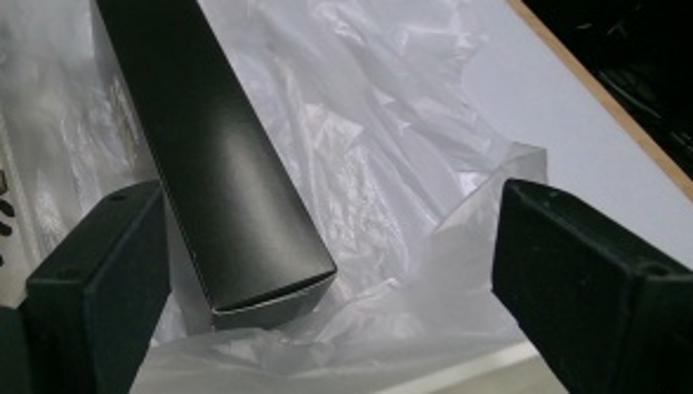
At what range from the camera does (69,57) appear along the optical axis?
244mm

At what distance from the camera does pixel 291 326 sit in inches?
7.92

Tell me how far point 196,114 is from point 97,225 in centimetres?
13.3

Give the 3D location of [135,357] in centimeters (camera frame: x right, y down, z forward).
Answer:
(-3.3, 2.5, 7.7)

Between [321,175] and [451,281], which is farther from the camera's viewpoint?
[321,175]

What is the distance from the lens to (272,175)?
197 mm

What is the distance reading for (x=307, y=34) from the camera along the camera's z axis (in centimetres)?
30.5

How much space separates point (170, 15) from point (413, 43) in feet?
0.468

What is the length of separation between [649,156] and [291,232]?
325 millimetres

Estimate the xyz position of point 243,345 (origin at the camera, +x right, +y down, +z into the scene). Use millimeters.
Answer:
(-29, 41, 140)

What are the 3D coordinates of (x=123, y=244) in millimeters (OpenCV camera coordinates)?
(-33, 7, 72)

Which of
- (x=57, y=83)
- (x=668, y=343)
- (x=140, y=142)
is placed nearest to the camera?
(x=668, y=343)

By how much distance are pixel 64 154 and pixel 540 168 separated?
20.0cm

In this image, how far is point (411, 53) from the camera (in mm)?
302

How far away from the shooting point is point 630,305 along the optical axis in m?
0.071

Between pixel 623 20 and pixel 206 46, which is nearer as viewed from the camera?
pixel 206 46

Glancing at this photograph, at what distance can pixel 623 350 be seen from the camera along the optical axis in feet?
0.240

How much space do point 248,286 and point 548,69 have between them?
342 mm

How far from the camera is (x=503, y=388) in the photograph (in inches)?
8.95

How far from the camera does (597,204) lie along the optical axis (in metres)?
0.349

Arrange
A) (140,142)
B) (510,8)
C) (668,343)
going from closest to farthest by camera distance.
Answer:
(668,343) < (140,142) < (510,8)

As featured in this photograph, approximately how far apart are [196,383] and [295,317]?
0.070m

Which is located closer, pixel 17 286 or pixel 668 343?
pixel 668 343
